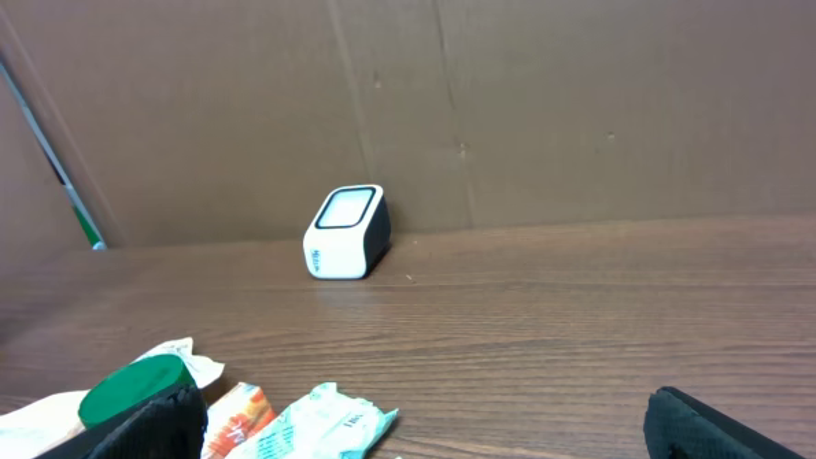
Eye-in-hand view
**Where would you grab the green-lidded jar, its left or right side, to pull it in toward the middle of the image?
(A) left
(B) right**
B

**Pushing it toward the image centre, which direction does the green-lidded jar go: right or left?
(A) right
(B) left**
A

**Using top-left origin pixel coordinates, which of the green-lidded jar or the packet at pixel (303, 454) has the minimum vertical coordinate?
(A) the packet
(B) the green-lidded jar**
B

